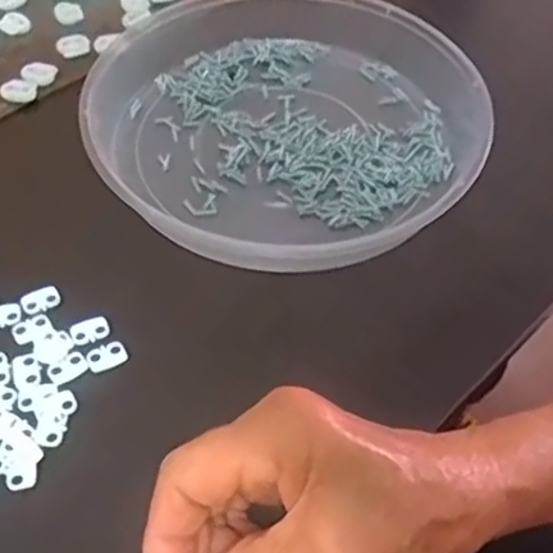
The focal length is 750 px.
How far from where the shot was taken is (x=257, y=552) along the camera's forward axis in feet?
0.793

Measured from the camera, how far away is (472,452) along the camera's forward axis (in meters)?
0.261

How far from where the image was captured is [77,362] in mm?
367

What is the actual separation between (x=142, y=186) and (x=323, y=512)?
26.4cm

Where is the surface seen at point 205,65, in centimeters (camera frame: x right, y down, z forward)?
(-4.8, -14.4, 51.2)

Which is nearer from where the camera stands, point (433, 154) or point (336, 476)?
point (336, 476)

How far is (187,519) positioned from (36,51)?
14.96 inches

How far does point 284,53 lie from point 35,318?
26.1cm

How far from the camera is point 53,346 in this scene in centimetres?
37.0

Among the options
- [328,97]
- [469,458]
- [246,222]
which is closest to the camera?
[469,458]

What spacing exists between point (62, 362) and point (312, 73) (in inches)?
10.56

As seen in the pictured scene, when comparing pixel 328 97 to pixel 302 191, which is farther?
pixel 328 97

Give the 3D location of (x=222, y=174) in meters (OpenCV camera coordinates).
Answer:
(-0.033, -0.061, 0.450)

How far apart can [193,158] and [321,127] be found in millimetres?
84

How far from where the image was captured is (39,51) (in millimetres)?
510

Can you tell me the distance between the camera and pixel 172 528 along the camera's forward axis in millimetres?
241

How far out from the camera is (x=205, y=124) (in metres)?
0.477

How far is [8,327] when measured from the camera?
0.377m

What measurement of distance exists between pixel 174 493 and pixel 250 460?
28 mm

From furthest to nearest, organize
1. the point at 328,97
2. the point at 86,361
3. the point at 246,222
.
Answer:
1. the point at 328,97
2. the point at 246,222
3. the point at 86,361

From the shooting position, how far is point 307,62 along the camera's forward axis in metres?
0.522

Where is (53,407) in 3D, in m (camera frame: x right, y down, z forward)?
(-0.104, 0.061, 0.349)

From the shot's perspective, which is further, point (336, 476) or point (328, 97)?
point (328, 97)
